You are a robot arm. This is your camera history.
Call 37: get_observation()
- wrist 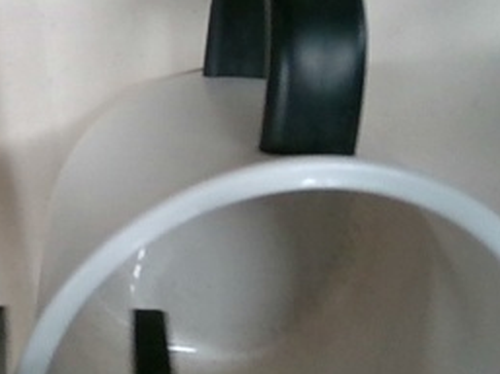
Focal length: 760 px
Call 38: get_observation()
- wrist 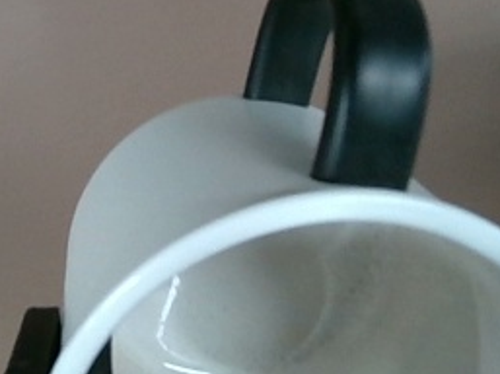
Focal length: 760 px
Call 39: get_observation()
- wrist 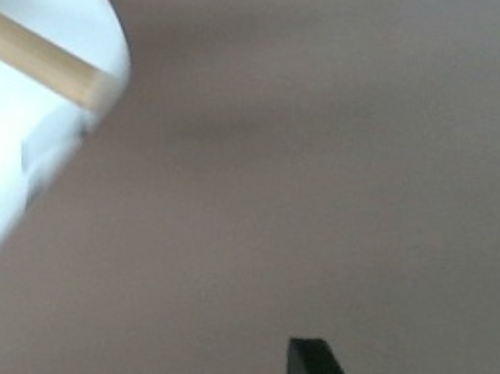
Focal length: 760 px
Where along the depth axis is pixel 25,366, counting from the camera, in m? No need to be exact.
0.52
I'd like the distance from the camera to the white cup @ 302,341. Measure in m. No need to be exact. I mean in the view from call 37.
0.22
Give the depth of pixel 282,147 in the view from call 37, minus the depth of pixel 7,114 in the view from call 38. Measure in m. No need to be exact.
-0.35
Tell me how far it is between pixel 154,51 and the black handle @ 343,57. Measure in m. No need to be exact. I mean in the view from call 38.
0.37
